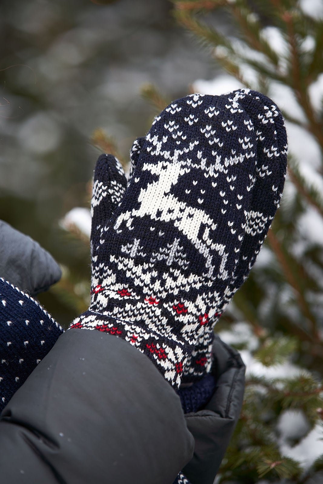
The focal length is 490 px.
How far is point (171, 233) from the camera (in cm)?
40.1
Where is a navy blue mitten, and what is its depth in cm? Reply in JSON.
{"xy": [176, 228], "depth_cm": 40.3}
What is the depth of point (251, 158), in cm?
41.8
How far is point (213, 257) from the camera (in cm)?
40.7
